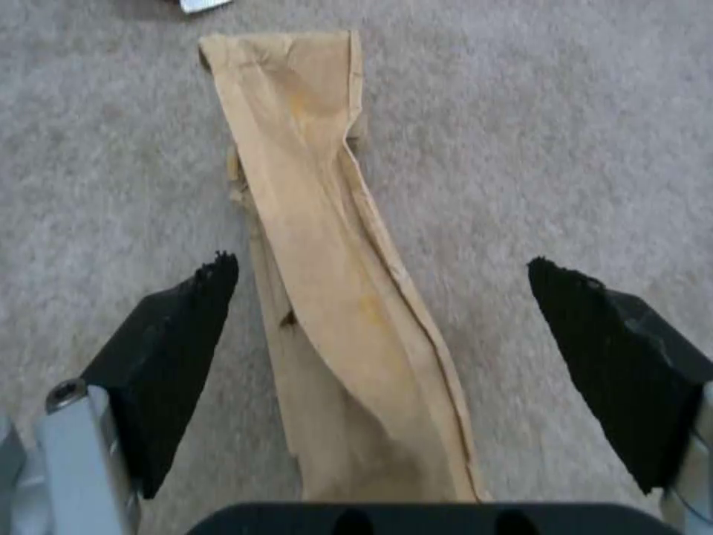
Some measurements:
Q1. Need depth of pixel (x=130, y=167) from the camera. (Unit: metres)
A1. It's 0.179 m away.

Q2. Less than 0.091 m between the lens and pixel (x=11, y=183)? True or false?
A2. false

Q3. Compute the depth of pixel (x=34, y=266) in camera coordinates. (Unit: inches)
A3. I'd estimate 6.1 in.

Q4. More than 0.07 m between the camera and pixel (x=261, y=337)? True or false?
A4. true

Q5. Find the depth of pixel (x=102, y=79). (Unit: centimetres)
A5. I'd estimate 19.1 cm.

